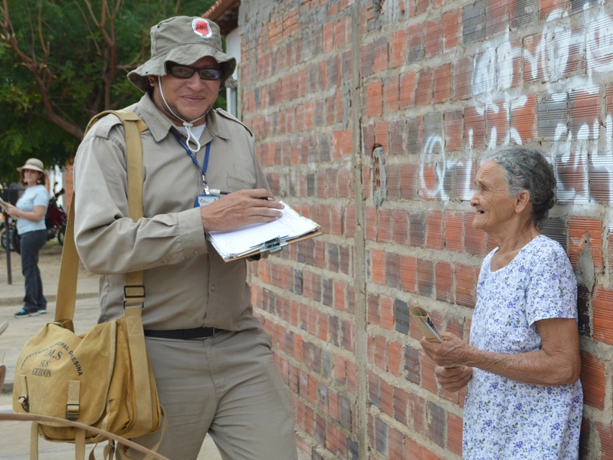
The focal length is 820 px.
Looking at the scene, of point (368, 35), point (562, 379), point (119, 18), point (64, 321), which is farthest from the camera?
point (119, 18)

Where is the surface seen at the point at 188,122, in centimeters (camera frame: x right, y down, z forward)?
(-44, -41, 311)

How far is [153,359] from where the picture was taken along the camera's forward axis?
2967mm

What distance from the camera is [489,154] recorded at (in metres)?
2.72

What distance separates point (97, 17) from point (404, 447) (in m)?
13.7

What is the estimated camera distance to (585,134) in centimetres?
250

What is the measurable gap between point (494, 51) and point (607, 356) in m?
1.21

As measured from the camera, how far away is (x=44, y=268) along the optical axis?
1673 centimetres

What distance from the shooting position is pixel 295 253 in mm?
5148

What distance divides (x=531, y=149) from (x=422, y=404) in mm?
1450

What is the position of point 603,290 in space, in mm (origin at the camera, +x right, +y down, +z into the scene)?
(878, 178, 2432)

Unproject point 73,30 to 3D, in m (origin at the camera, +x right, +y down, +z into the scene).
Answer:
(-4.43, -3.79, 15.60)

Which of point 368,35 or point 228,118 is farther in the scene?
point 368,35

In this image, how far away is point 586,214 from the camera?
8.24ft

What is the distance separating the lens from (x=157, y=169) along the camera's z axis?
9.80 ft

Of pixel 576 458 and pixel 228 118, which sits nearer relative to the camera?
pixel 576 458

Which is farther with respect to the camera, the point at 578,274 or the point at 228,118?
the point at 228,118

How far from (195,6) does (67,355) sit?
13.9 m

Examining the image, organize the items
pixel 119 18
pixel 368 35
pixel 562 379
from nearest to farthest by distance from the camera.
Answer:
pixel 562 379
pixel 368 35
pixel 119 18

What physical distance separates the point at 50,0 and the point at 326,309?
12.5 metres

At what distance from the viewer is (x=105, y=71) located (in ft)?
51.6

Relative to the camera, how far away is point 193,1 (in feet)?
52.0

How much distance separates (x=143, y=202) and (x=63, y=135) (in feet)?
49.3
